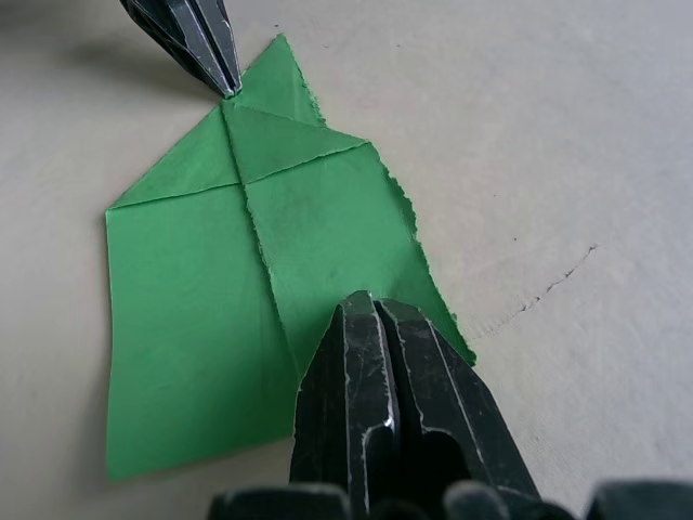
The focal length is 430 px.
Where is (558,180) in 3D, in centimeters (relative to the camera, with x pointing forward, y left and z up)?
(12.3, -6.2, 2.3)

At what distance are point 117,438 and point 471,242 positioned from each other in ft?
0.32

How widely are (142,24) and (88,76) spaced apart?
1.26 inches

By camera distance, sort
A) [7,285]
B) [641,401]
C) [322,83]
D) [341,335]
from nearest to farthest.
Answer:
[341,335], [641,401], [7,285], [322,83]

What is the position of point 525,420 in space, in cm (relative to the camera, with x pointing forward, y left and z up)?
(9.2, -3.9, -3.6)

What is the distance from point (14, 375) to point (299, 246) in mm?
77

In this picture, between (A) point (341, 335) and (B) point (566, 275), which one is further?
(B) point (566, 275)

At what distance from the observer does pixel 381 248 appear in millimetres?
113

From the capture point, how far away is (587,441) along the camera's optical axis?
0.09 meters

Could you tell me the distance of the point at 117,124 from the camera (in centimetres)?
14.5

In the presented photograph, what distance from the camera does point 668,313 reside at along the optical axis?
0.10 metres

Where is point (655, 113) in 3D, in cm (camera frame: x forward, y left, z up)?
(13.4, -9.9, 4.6)

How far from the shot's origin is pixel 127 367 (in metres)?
0.10

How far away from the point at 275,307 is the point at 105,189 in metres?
0.07

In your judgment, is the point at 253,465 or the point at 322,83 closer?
the point at 253,465

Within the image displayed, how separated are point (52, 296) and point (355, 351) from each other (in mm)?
93

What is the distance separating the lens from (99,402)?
99 mm

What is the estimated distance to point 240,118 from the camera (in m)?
0.14

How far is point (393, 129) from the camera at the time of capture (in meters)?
0.14

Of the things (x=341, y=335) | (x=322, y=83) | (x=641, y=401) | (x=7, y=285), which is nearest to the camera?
(x=341, y=335)

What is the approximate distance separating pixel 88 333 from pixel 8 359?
2.0 cm

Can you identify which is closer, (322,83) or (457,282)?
(457,282)

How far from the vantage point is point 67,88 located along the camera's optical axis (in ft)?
0.50
